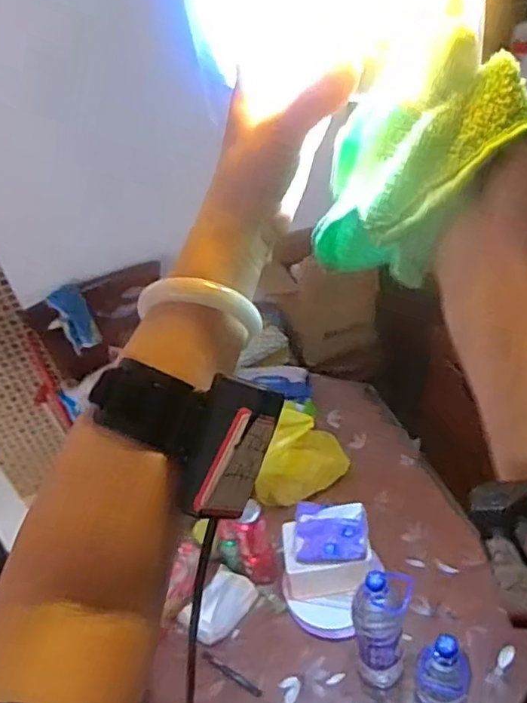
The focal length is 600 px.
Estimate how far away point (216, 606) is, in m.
1.159
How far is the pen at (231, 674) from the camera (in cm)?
114.4
